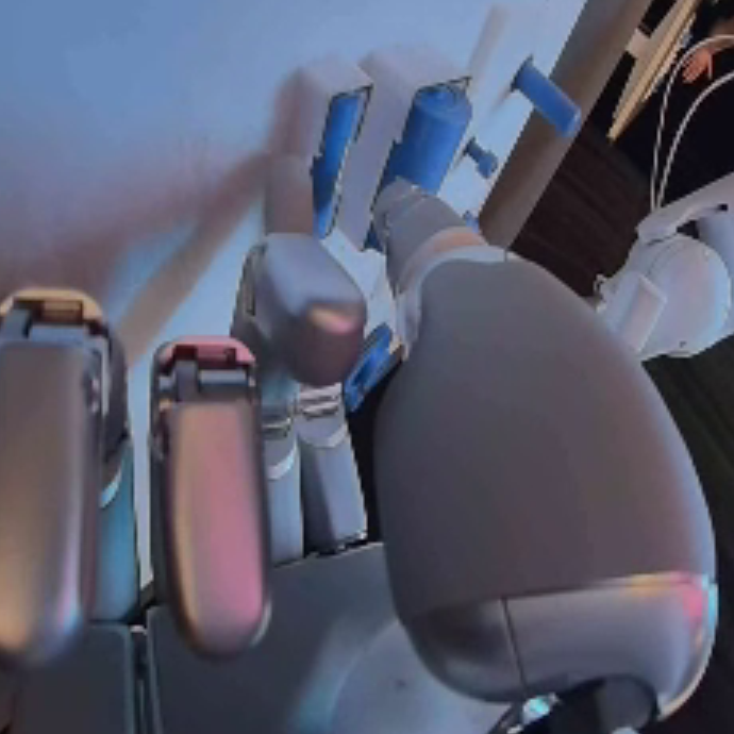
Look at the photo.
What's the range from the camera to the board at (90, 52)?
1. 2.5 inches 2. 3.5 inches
1.
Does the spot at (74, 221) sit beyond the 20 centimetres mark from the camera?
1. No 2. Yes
1.
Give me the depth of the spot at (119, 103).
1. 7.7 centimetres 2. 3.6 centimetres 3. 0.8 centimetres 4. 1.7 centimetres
1.
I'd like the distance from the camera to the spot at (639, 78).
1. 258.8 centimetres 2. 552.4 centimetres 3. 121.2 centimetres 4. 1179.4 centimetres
3.
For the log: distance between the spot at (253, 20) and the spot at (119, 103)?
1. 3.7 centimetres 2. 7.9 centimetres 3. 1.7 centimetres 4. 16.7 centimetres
1.
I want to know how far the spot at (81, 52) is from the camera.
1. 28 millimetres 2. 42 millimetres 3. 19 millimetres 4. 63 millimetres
4.
